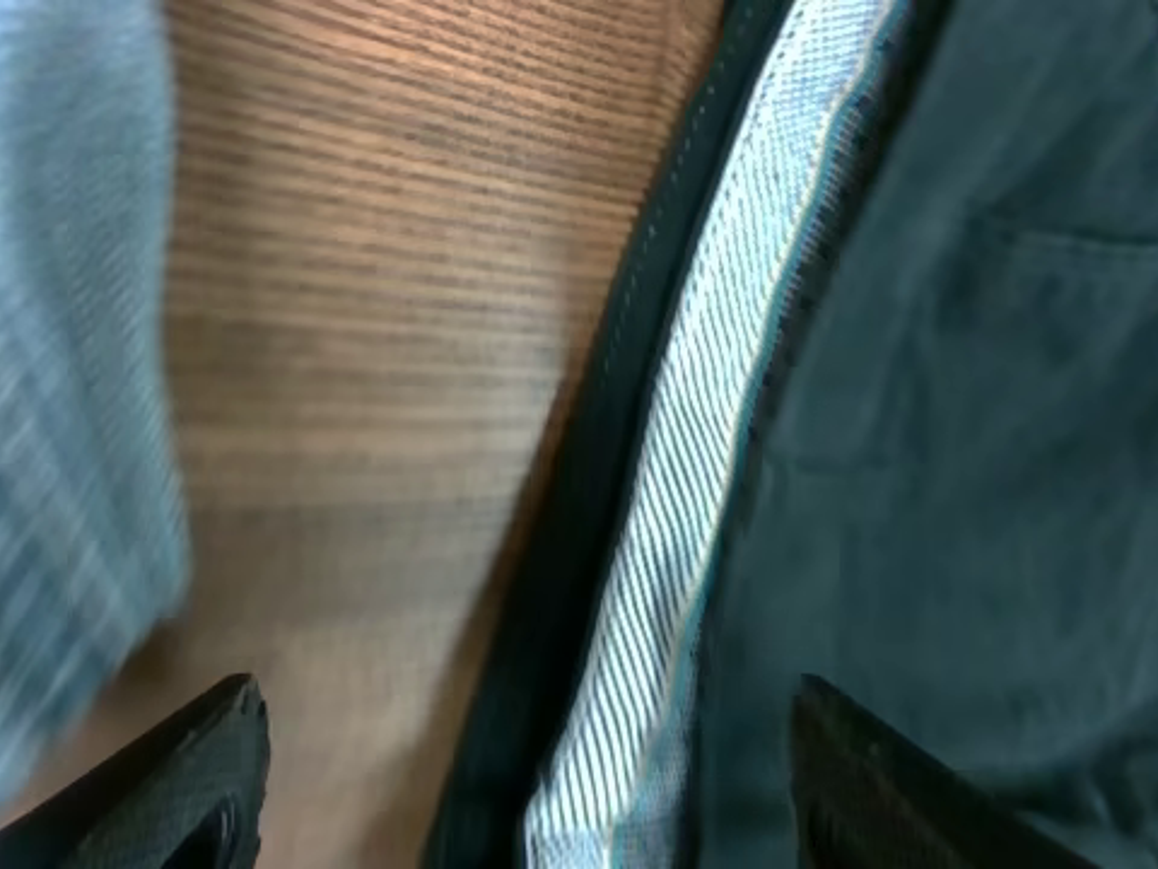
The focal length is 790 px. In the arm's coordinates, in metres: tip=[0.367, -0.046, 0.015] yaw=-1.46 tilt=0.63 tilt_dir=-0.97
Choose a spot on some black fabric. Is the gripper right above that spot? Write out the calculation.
Black fabric: pixel (1009, 553)
Going straight down, the gripper lands at: (416, 622)
Gap right in the image ≈ 0.161 m
Gap up in the image ≈ -0.014 m (measured in the arm's xy plane; from this camera angle, the point appears above the landing spot)
Image right, in the arm's axes = (cos(yaw), sin(yaw)) = (cos(-1.46), sin(-1.46)) = (0.111, -0.994)
Image up, in the arm's axes = (-sin(yaw), cos(yaw)) = (0.994, 0.111)
Move = gap right × image right + gap up × image up = 0.161 × (0.111, -0.994) + (-0.014) × (0.994, 0.111) = (0.004, -0.162) m
Target = tip + move = (0.367, -0.046) + (0.004, -0.162) = (0.371, -0.208) m
Distance to move = √(0.004² + (-0.162)²) = 0.162 m
Lined up (within 0.02 m)? 0.162 ≥ 0.02, so no
